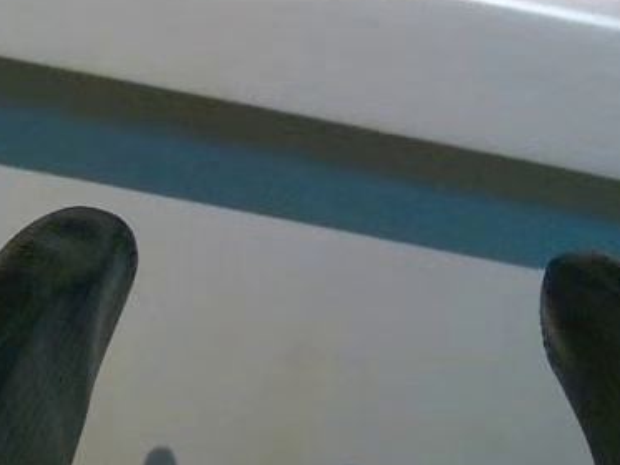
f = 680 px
Relative to the camera, pixel (210, 150) sits at a depth of 7 in.
The camera is separated from pixel (191, 9) by 6 in.
Pixel (602, 82) and pixel (107, 178) are 5 in apart.
Weighing pixel (107, 178) against pixel (444, 349) for camera distance, the nearer is pixel (107, 178).
Looking through the camera, pixel (98, 309) is about 3 in away.
